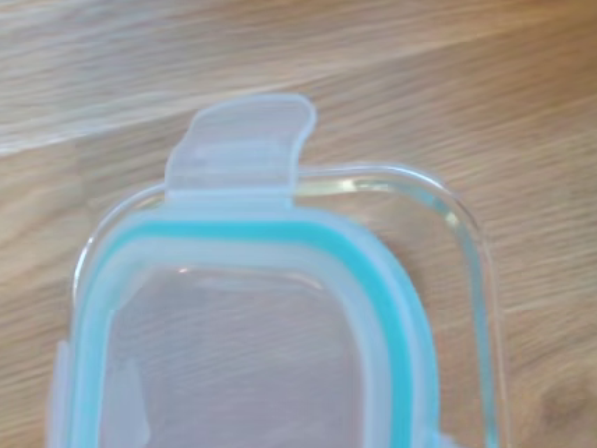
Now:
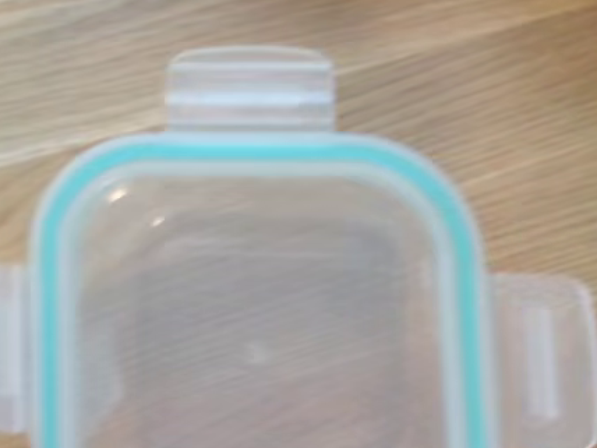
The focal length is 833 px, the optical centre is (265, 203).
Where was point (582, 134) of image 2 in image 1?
[479, 157]
